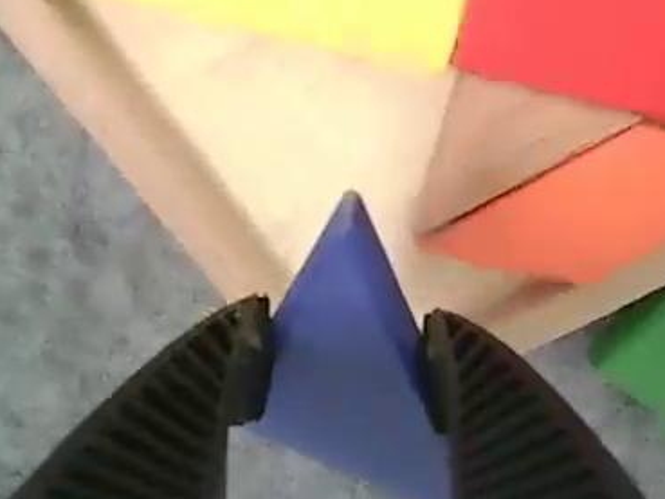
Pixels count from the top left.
Which one is closer to the lens, point (x=487, y=42) or point (x=58, y=209), in this image? Reply in plain English.
Point (x=487, y=42) is in front.

In this image, is the bare tray floor located at (x=282, y=152) over 13 cm away from the camera? (Y/N)
Y

How far away does point (x=107, y=164) sit from the point where this was shot in centimetres? Reply in plain English.
Its depth is about 16.6 cm.

What's the distance to point (x=655, y=267) from the camera position in centimetres? Reply in plain English.
Somewhere near 17.0 cm.

What's the z-distance of point (x=628, y=18) from the camera in centimetres? Reply in plain English.
14.3 cm.

How far back from the lens is point (x=327, y=44) in centimetres? Reply in plain English.
Roughly 14.4 cm from the viewpoint.

